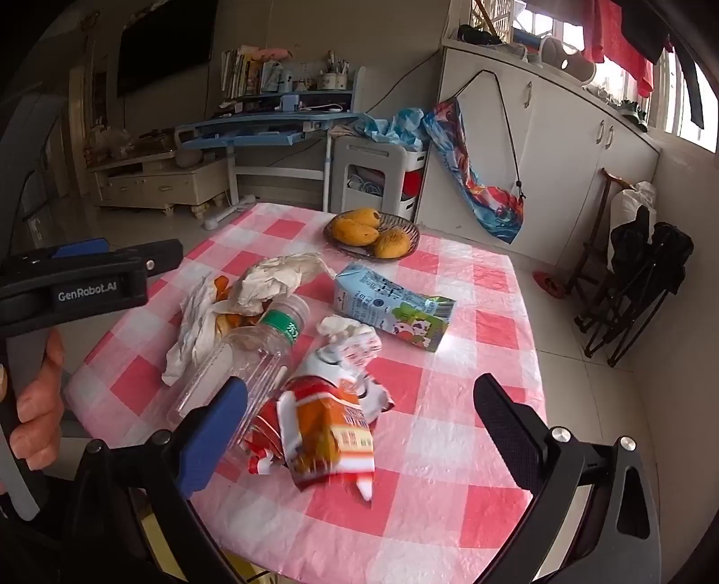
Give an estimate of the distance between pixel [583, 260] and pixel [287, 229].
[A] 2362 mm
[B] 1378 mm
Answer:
B
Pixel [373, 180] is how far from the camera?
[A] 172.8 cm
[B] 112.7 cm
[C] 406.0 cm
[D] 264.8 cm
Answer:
B
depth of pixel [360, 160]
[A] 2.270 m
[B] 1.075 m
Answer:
B
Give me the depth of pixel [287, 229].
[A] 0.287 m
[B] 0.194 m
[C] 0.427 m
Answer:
C
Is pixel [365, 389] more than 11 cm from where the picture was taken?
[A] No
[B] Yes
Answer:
B
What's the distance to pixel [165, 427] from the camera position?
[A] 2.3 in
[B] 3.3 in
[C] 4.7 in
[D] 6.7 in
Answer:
D
